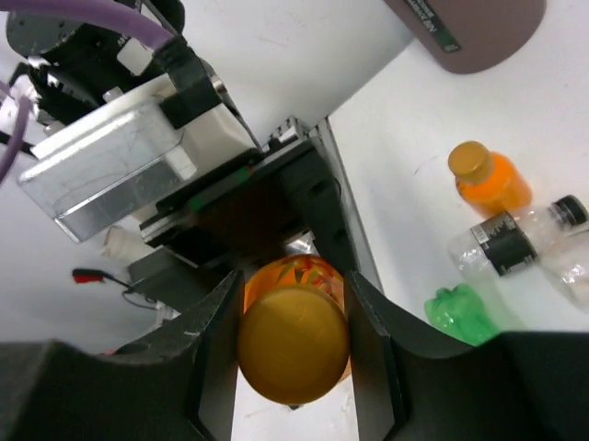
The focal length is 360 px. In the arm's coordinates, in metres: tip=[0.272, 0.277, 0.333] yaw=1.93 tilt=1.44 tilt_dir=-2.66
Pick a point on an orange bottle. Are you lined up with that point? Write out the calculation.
Orange bottle: at (490, 183)
Where the gripper would land if it went straight down: (299, 281)
Offset right in the picture ≈ 0.037 m
Offset up in the picture ≈ 0.171 m
Picture right, in the arm's axes = (cos(yaw), sin(yaw)) = (cos(1.93), sin(1.93)) = (-0.352, 0.936)
Picture up, in the arm's axes = (-sin(yaw), cos(yaw)) = (-0.936, -0.352)
Move = offset right · picture right + offset up · picture up = 0.037 · (-0.352, 0.936) + 0.171 · (-0.936, -0.352) = (-0.173, -0.026) m
Target = tip + move = (0.272, 0.277) + (-0.173, -0.026) = (0.099, 0.251) m
Distance to move = √((-0.173)² + (-0.026)²) = 0.175 m
Lined up (within 0.02 m)? 0.175 ≥ 0.02, so no
